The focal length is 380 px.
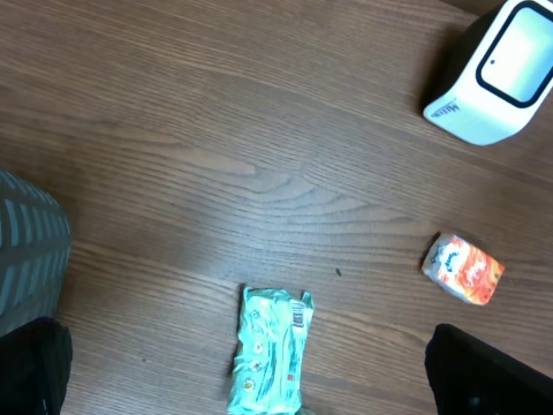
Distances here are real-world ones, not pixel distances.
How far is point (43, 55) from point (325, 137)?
301mm

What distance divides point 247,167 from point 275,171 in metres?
0.031

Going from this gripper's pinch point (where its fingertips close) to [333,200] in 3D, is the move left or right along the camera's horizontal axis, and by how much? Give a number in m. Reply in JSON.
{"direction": "right", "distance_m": 0.070}

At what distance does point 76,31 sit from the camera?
1.176 ft

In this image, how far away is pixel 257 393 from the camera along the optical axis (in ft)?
1.166

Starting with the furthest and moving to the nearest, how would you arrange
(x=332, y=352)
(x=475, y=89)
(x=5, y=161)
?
(x=332, y=352) → (x=475, y=89) → (x=5, y=161)

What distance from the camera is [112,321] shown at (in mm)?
357

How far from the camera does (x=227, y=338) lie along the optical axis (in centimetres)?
38.3

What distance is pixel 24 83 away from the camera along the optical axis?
0.345 meters

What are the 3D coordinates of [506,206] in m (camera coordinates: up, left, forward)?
(0.001, -0.273, 0.468)

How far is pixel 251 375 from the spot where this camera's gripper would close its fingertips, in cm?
29.7

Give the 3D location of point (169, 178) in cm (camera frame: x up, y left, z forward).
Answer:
(3.0, 10.9, 37.5)

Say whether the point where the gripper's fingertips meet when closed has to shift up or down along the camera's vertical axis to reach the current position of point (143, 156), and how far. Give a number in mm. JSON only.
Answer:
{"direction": "up", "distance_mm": 86}

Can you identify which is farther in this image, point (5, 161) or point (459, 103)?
point (459, 103)

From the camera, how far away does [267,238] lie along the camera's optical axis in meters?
0.397

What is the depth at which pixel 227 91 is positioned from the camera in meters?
0.392

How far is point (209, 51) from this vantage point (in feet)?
1.277

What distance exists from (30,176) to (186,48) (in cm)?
20.2

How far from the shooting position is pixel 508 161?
18.53 inches

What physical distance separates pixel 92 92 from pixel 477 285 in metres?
0.448

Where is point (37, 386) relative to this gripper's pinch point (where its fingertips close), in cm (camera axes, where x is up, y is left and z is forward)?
(-0.7, 4.6, -1.4)

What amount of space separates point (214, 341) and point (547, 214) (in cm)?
42.6

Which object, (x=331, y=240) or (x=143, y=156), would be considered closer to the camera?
(x=143, y=156)

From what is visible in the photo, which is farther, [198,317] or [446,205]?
[446,205]

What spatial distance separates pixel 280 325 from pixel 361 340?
4.12 inches

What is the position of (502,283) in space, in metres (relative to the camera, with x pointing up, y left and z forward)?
(-0.089, -0.266, 0.463)

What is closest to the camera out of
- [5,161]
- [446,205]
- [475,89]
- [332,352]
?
[5,161]
